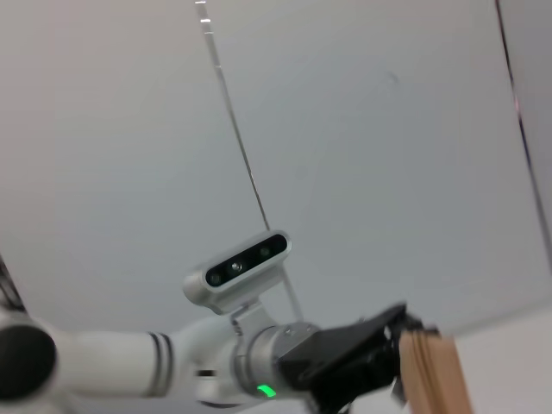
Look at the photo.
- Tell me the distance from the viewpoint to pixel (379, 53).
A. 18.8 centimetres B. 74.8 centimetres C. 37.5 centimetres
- B
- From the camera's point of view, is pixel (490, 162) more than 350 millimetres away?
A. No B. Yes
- B
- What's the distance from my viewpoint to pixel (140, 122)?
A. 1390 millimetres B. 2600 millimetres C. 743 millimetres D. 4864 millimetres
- C
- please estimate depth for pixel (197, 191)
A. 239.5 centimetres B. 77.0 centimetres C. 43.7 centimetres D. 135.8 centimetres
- B
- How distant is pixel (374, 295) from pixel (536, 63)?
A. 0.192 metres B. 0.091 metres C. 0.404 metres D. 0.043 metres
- C
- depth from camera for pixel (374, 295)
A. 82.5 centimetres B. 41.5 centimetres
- A
